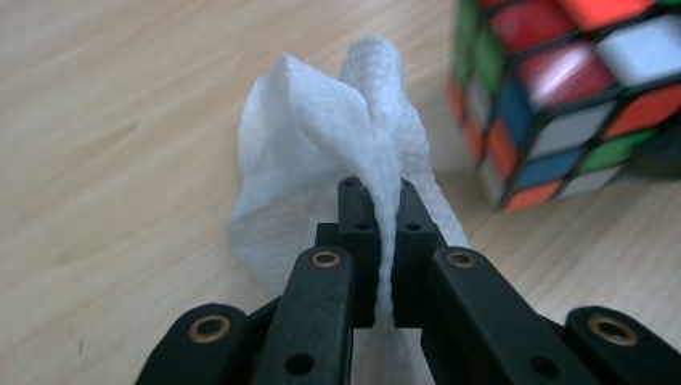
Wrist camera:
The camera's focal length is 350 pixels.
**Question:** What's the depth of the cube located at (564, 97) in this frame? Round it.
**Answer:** 8 centimeters

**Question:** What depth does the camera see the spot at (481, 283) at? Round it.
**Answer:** 6 centimeters

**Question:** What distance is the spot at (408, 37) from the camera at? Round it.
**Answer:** 21 centimeters

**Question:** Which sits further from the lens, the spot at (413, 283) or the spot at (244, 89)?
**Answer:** The spot at (244, 89)

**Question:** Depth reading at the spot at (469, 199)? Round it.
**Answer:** 16 centimeters

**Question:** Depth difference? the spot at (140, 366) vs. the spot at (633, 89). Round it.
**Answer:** 5 centimeters

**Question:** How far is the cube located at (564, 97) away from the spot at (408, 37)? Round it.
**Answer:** 15 centimeters

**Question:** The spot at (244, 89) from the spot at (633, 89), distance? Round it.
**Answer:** 17 centimeters

